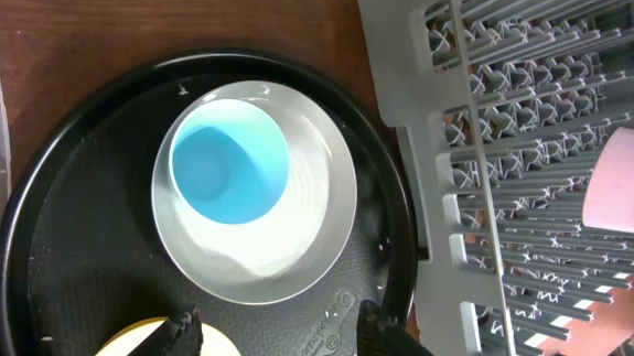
In this photo, the way the small pink cup must go, left or right, to reach the black tray at [86, 276] is left.
Sliding the black tray at [86, 276] over to the small pink cup would move it in the image in this vertical direction: up.
